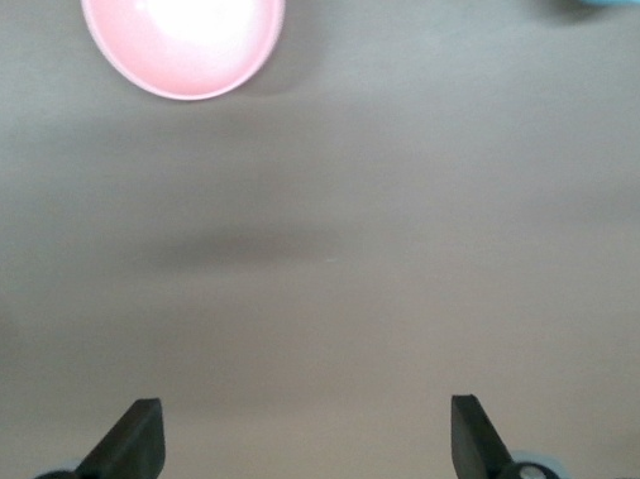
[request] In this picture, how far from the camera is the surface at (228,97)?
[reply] I'd estimate 15.8 inches.
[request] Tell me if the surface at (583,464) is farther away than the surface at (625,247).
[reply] yes
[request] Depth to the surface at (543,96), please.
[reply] That's 15.3 inches.
